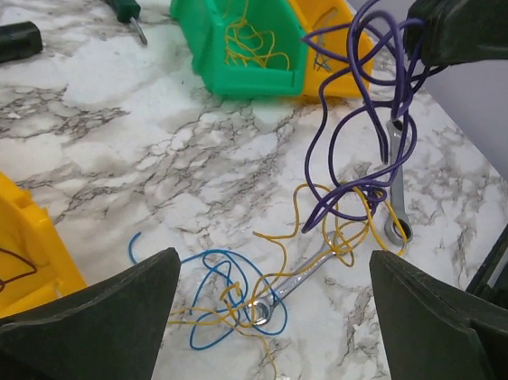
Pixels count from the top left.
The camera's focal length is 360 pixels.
Q1. Would a gripper nudging the green-handled screwdriver at (129, 13) straight to the image's vertical midline push it left or right?
A1. right

Q2. Scanning this image left to right, as in English, would you reach the smooth plastic yellow bin at (29, 235) before or after the centre?
A2. before

Q3. Which way should the camera pan to push the green-handled screwdriver at (129, 13) out of the frame as quickly as possible: right or left?
A3. right

